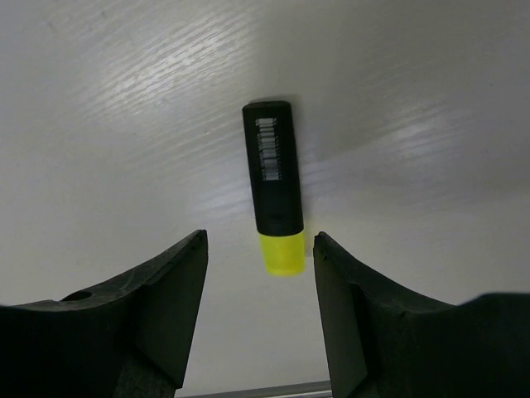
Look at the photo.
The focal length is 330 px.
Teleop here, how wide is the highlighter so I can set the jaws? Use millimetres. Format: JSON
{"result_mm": 25}
